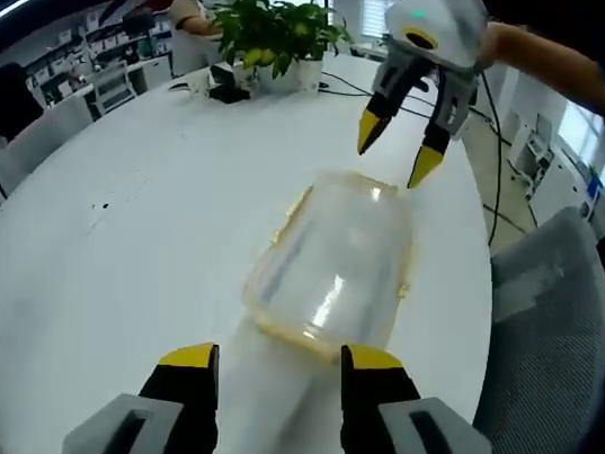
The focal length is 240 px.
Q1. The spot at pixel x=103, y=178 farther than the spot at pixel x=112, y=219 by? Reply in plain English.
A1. Around 6.6 centimetres deeper.

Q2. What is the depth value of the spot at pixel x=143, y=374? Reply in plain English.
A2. Maybe 15.6 centimetres.

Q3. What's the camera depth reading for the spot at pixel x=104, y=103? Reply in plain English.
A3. Depth: 184.2 centimetres.

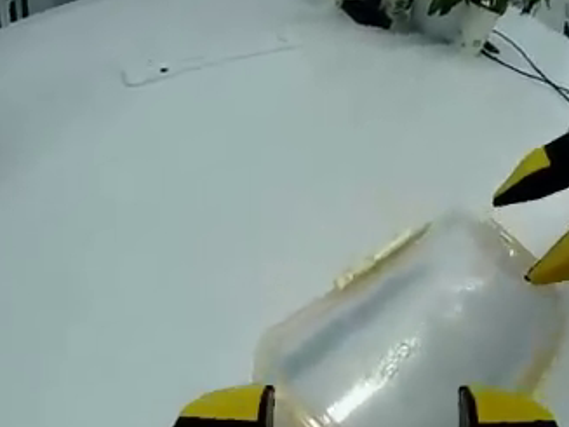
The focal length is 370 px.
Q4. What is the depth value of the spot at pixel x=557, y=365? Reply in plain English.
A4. Maybe 21.7 centimetres.

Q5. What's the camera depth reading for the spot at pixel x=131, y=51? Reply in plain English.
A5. Depth: 50.5 centimetres.

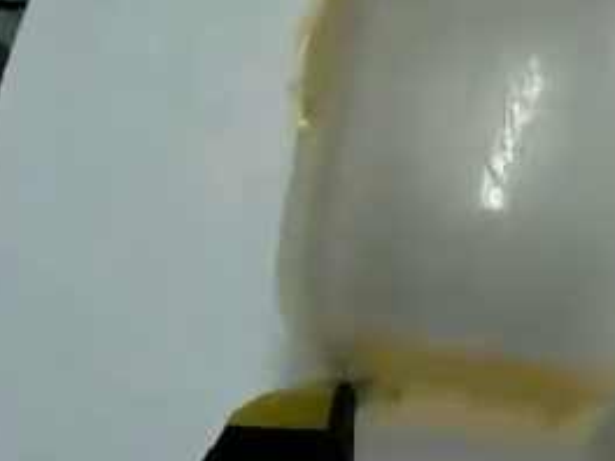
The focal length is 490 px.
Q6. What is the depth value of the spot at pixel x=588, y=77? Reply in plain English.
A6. Maybe 11.1 centimetres.

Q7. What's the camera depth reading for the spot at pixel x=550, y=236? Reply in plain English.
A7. Depth: 11.3 centimetres.

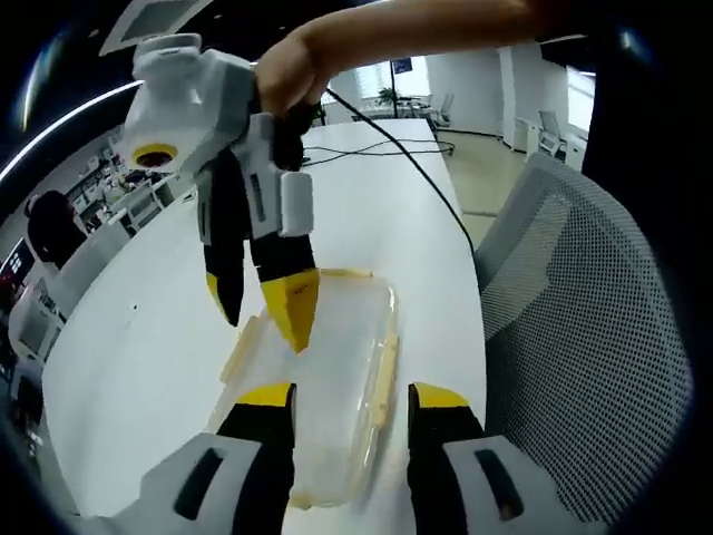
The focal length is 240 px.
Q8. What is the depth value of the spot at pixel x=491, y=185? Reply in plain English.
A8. Maybe 219.4 centimetres.

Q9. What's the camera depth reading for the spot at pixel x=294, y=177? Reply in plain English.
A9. Depth: 10.3 centimetres.

